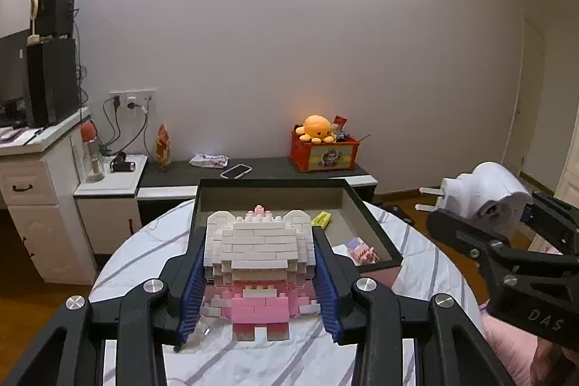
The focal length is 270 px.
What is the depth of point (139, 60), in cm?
116.7
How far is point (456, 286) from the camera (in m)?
0.298
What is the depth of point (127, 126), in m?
1.271
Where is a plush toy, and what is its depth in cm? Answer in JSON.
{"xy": [315, 129], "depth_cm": 131.0}
